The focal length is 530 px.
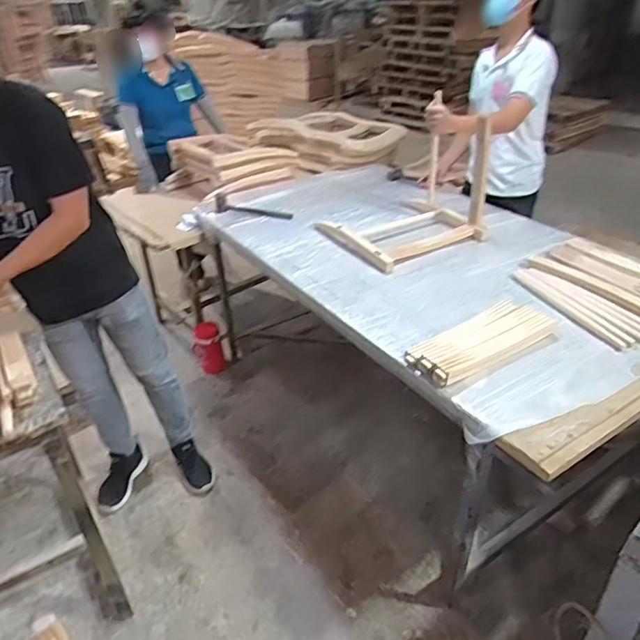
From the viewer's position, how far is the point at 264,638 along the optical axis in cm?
149.4

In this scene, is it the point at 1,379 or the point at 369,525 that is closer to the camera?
the point at 1,379

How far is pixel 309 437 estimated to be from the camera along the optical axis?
202.6cm

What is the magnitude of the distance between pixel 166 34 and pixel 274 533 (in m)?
2.304

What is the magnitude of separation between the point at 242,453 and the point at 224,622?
0.654 meters

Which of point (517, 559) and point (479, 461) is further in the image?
point (517, 559)

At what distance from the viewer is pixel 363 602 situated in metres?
1.550

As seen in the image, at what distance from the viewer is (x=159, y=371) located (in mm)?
1730

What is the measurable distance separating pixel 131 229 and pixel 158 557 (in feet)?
4.352

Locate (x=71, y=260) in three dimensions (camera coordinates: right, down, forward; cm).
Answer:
(-67.1, -16.1, 142.1)

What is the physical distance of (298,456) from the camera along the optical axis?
2016 mm

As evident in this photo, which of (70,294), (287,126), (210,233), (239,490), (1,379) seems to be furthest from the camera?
(287,126)

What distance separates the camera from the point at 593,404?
1155mm

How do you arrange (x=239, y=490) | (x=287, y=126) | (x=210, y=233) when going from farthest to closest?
(x=287, y=126)
(x=210, y=233)
(x=239, y=490)

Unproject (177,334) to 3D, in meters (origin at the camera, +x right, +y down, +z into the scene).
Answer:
(-0.783, 0.079, 2.893)

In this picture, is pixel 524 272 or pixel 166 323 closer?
pixel 524 272

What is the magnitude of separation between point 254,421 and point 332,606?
85.4 cm

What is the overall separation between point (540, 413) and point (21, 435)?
110.0 centimetres

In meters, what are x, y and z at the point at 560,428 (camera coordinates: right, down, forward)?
(0.494, 0.222, 1.080)

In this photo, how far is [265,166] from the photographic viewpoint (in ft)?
7.589

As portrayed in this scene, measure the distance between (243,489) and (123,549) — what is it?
17.14 inches

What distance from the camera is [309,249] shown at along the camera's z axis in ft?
6.094

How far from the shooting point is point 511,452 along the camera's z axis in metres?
1.073
